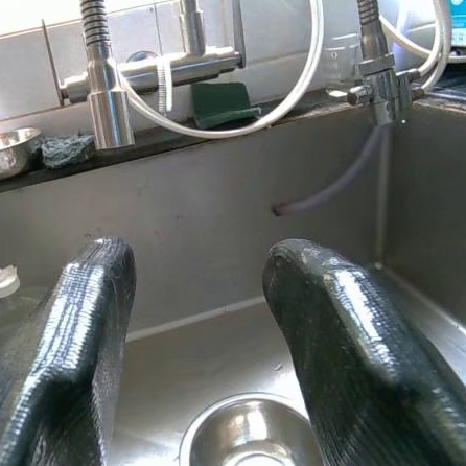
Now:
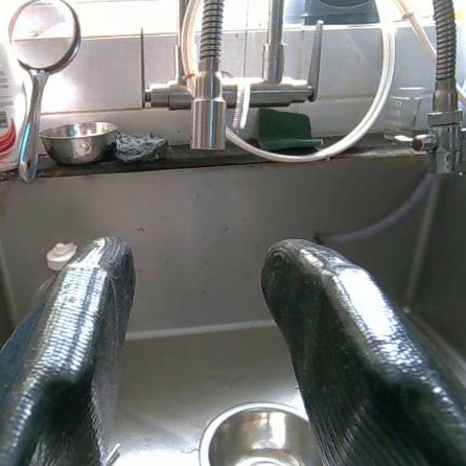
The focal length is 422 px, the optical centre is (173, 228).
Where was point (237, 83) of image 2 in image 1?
[156, 62]
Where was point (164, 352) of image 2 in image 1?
[138, 356]
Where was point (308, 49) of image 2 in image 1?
[229, 12]
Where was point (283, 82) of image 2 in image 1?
[207, 52]
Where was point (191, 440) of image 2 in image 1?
[173, 447]
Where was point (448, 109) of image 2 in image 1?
[378, 54]
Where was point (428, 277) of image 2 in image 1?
[394, 229]
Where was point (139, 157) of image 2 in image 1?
[67, 160]
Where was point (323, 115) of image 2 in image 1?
[261, 79]
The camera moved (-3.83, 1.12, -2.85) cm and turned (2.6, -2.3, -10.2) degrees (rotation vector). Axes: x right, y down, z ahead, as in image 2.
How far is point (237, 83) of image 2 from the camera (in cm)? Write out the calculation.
Same point in image 1: (156, 62)
Lens distortion: small
With the camera's turn undone = (156, 62) rotated by (-2.6, 2.3, 10.2) degrees = (201, 85)
Disparity in x = 201 - 237 = -36 px
Pixels from centre = 201 - 173 = 28 px
Depth = (focal length * move right - pixels from centre * move ahead) / disparity = (422 * (-3.83) - 28 * (-2.85)) / (-36) = (-1616.26 - (-79.8)) / (-36) = -1536.46 / (-36) = 42.7 cm
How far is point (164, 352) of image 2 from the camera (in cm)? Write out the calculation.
Same point in image 1: (138, 356)
Lens distortion: small
With the camera's turn undone = (138, 356) rotated by (-2.6, 2.3, 10.2) degrees = (130, 370)
Disparity in x = 130 - 164 = -34 px
Pixels from centre = 130 - 173 = -43 px
Depth = (focal length * move right - pixels from centre * move ahead) / disparity = (422 * (-3.83) - (-43) * (-2.85)) / (-34) = (-1616.26 - 122.55) / (-34) = -1738.81 / (-34) = 51.1 cm
